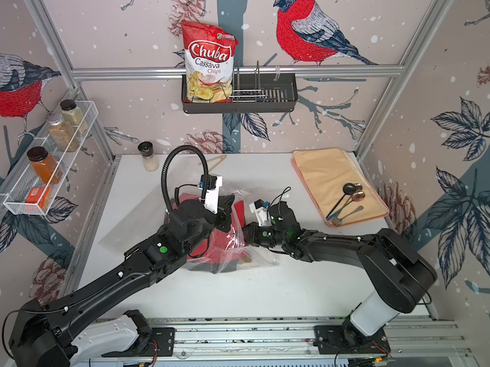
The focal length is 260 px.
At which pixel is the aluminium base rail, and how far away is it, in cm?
(303, 350), 73.9 cm
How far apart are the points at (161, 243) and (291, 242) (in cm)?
37.0
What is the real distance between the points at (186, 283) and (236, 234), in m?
0.269
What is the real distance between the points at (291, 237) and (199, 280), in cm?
35.1
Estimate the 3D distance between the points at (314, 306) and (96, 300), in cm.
66.5
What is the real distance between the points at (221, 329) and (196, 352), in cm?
9.2
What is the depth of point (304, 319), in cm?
81.0
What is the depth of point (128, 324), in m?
0.628
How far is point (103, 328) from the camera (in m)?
0.559
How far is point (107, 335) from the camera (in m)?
0.553
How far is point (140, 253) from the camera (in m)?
0.524
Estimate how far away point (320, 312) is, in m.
0.807
